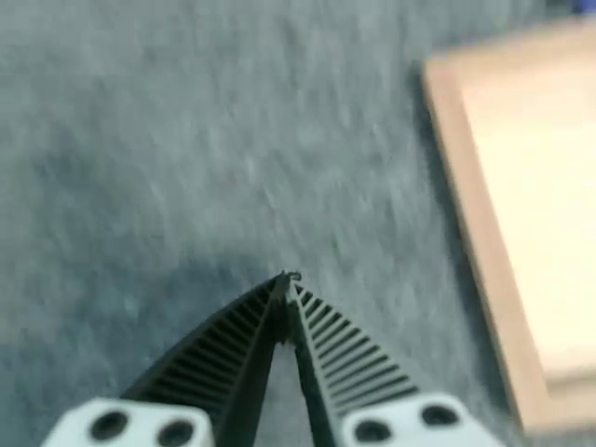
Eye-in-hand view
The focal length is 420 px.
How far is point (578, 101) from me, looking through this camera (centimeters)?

Approx. 14.7 centimeters.

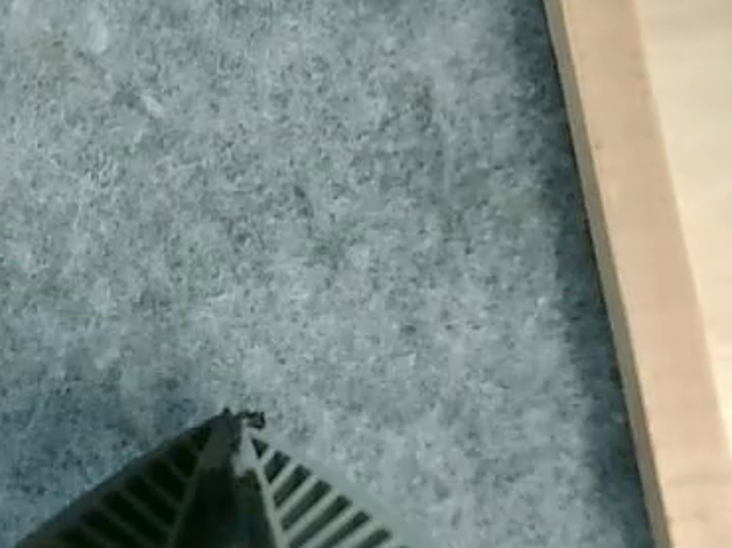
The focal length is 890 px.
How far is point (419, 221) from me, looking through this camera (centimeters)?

Approx. 13.7 centimeters.

